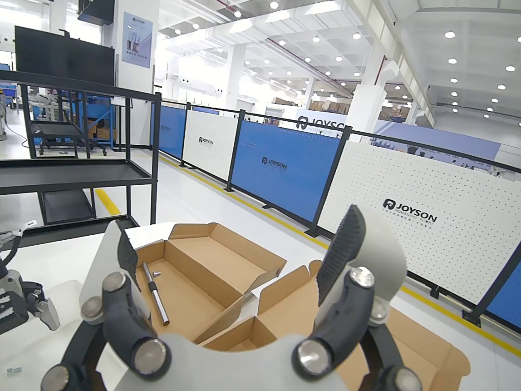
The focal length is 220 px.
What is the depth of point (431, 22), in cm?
305.3
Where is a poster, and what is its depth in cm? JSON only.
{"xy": [138, 30], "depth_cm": 250.7}
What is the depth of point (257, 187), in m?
2.57
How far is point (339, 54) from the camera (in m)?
4.77
